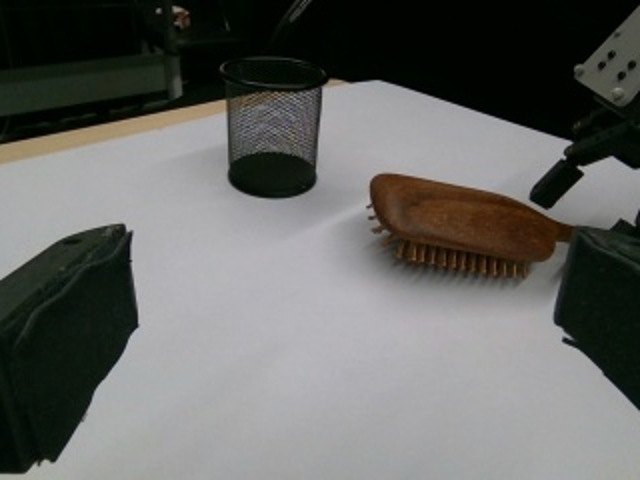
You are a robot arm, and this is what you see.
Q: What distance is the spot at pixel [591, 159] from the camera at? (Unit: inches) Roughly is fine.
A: About 13in from the camera.
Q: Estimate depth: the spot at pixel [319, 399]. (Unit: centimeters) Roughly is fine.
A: Estimated at 22cm.
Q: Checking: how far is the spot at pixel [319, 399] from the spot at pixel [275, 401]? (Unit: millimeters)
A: Estimated: 22mm.
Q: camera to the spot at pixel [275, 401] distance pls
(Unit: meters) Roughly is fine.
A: I'd estimate 0.22m.
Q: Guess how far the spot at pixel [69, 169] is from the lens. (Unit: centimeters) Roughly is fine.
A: I'd estimate 40cm.
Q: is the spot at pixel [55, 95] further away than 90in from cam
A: no
